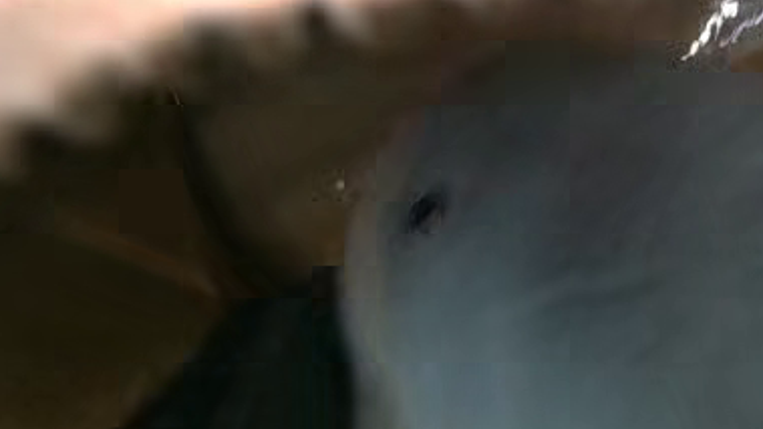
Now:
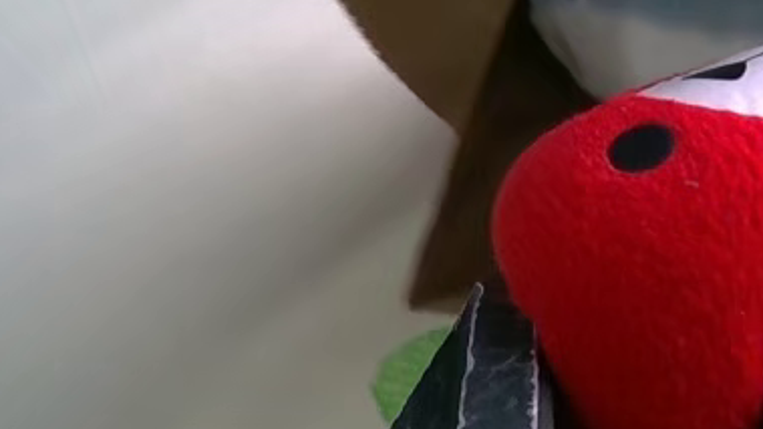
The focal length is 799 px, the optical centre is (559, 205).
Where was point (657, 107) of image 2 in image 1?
moved
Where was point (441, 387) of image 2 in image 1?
on the gripper
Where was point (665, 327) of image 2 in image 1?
moved
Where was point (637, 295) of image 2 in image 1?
moved
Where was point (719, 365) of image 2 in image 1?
moved
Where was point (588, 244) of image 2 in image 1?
moved
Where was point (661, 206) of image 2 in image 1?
moved
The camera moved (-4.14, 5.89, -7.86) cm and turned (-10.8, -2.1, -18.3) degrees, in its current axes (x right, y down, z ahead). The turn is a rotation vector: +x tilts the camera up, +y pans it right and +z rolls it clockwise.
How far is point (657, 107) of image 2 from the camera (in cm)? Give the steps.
Match in image 1: it moved, so can't triangulate
Estimated depth ≈ 7.7 cm
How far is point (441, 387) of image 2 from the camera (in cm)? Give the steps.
Match in image 1: it moves with the camera, so can't triangulate
Estimated depth ≈ 6.8 cm
